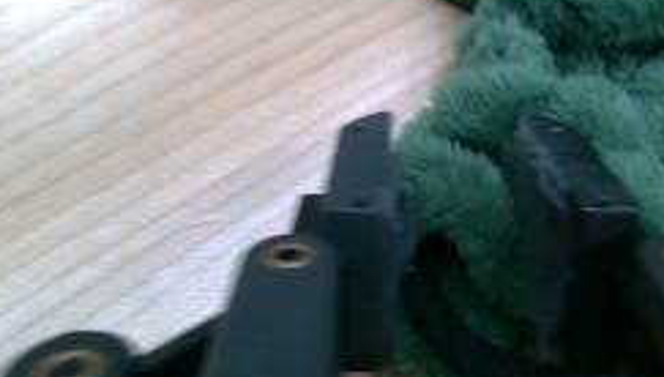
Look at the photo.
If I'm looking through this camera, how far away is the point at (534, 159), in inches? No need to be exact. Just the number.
3
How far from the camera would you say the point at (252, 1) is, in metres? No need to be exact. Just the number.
0.14
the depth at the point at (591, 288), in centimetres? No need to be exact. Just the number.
7
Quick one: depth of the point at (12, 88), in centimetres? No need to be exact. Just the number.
12
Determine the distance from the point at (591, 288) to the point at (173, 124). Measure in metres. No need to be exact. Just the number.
0.08
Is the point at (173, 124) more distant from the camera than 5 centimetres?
yes
